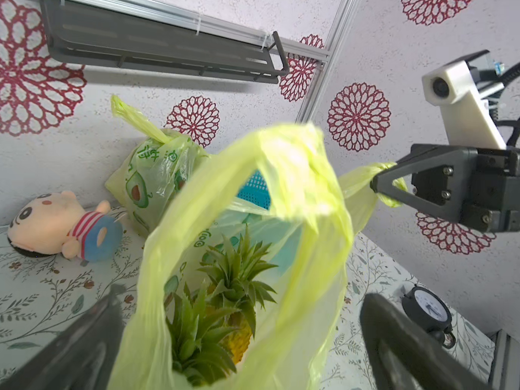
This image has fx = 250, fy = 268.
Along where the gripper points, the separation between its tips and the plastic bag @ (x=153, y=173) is 0.313 m.
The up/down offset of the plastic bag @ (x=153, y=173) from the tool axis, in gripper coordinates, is 0.120 m down.
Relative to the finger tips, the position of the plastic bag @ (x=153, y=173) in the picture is higher.
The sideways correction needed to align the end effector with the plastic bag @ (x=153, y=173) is 0.159 m left.
